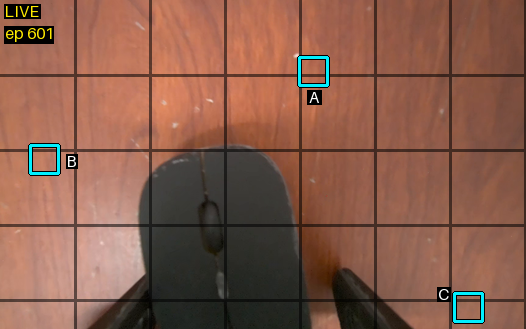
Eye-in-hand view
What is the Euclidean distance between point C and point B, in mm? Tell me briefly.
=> I get 212 mm.
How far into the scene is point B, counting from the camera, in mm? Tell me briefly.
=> The camera is 82 mm from point B.
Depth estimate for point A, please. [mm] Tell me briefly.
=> Close to 86 mm.
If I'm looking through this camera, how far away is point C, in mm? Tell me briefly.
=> Looks like 112 mm.
